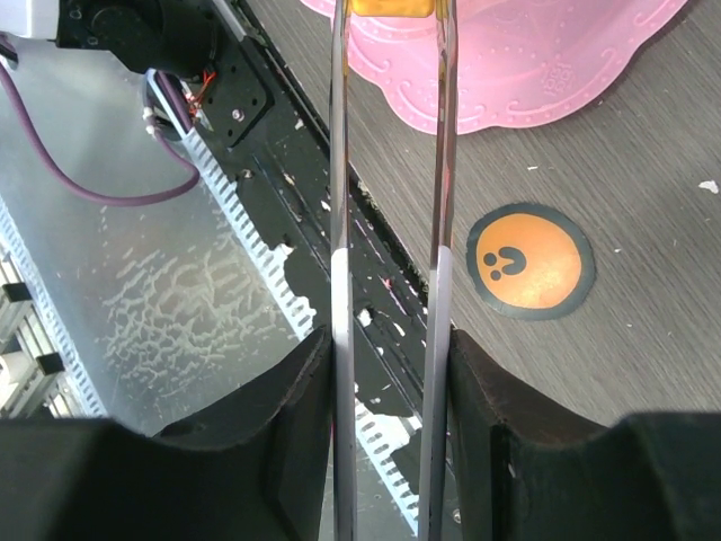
Question: What is the direct line distance between the spot at x=183, y=98 and the spot at x=661, y=30 (centimetres)? Leave out the unit.
Answer: 43.4

Question: Need to know the nearer one: the spot at x=45, y=227 or the spot at x=715, y=176.
Answer: spot at x=715, y=176

Question: Compared to the spot at x=294, y=476, how much farther from the lens is the spot at x=37, y=36 (centimetres)? Leave out the unit.
Answer: 27.1

Question: What distance separates the spot at x=661, y=30 from the camera (centimetres)? Leave out the unit.
Answer: 27.7

Question: Give the 3D distance separating the spot at x=34, y=159 and the spot at x=715, y=176. Answer in centimetres. Leave out the unit.
Answer: 75.9

Question: Could you estimate how much farther the spot at x=34, y=159 is from the camera than the spot at x=183, y=98 (centimetres)? Leave out the unit.
Answer: 15.7

